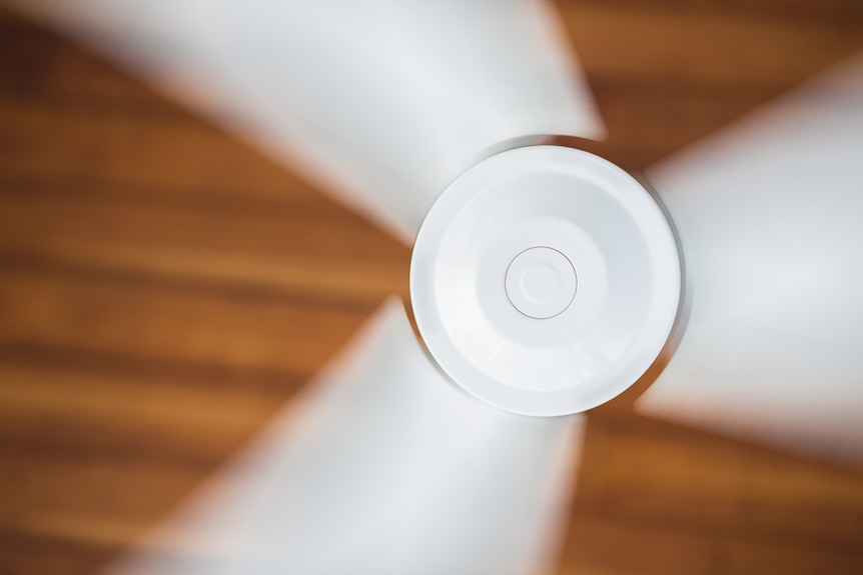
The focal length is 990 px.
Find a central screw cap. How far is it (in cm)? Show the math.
Pixel: (541, 282)
Opposite edges: (520, 253), (563, 311)
Size in the image = √((563 − 520)² + (311 − 253)²) = 72 px
Actual size ≈ 4.6 cm
Depth = focal length × actual size / size in the image = 990 × 4.6 / 72 = 63.2 cm
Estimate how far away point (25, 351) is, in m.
0.789
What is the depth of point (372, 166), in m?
0.745
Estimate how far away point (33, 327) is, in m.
0.788
